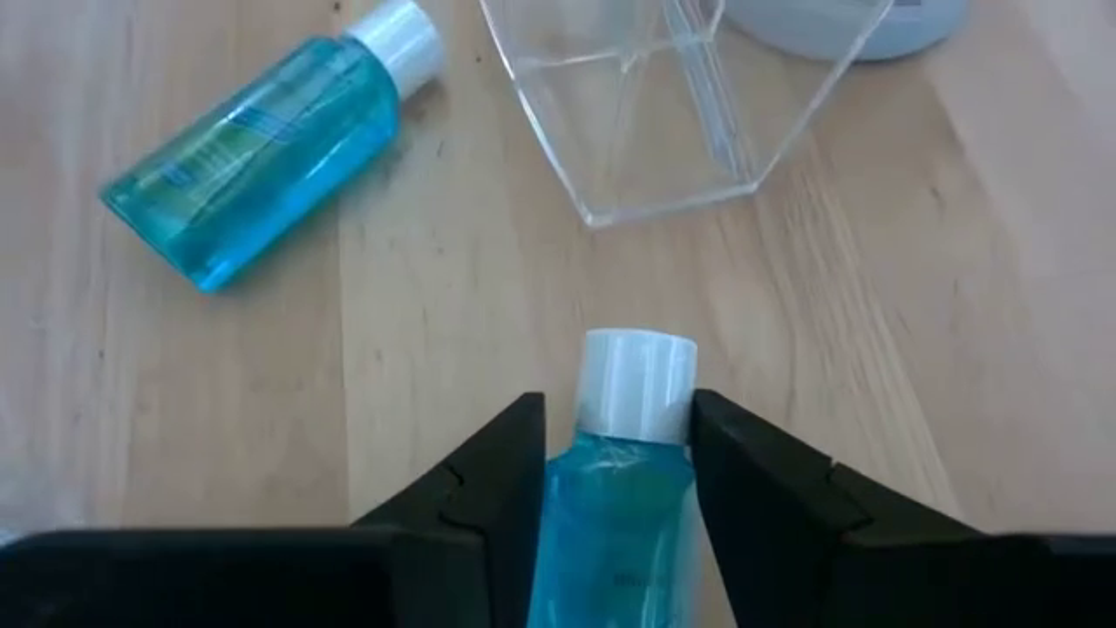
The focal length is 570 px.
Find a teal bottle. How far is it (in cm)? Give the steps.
Position in the image: (215, 194)
Edges: (151, 245), (438, 39)
Span in the image = √((438 − 151)² + (245 − 39)²) = 353 px
Real span ≈ 8.8 cm
Depth = focal length × real span ÷ span in the image = 570 × 8.8 ÷ 353 = 14.2 cm
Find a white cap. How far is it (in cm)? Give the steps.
Position in the image: (637, 363)
Edges: (579, 377), (693, 392)
Span in the image = √((693 − 579)² + (392 − 377)²) = 115 px
Real span ≈ 2.1 cm
Depth = focal length × real span ÷ span in the image = 570 × 2.1 ÷ 115 = 10.4 cm
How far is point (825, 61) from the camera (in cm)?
18.0
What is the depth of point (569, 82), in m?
0.171
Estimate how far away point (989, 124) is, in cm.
17.6
